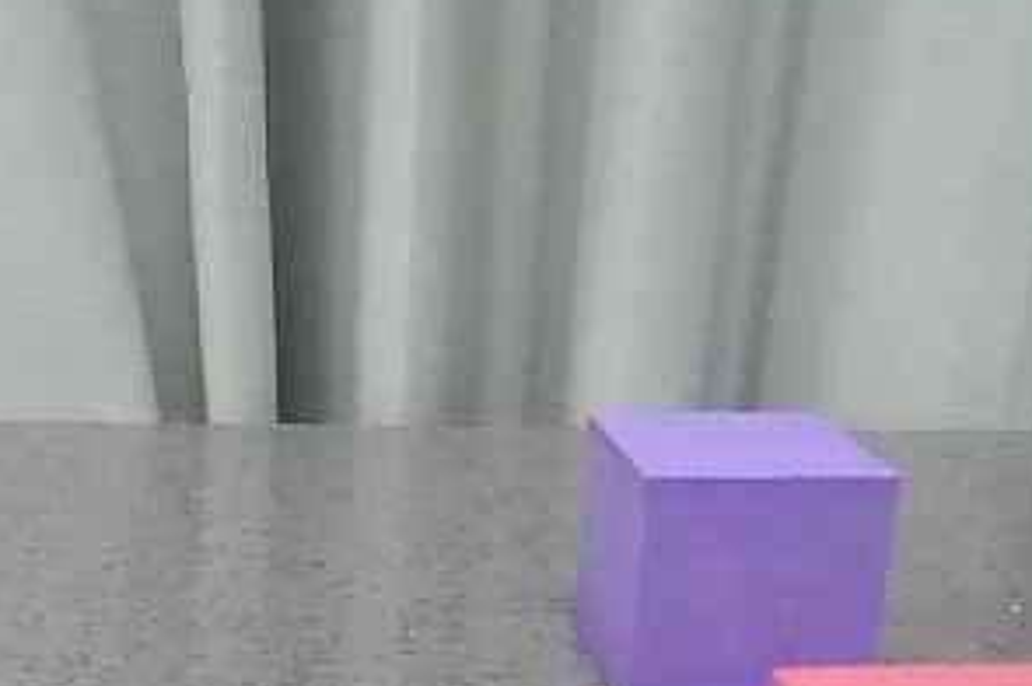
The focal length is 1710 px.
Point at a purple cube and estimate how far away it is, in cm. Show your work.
Pixel: (732, 523)
Endpoints: (583, 559), (887, 567)
Size in pixels = √((887 - 583)² + (567 - 559)²) = 304 px
Actual size ≈ 7.6 cm
Depth = focal length · actual size / size in pixels = 1710 · 7.6 / 304 = 42.8 cm
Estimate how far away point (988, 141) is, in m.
0.646
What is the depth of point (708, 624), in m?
0.400
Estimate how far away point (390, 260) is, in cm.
64.5
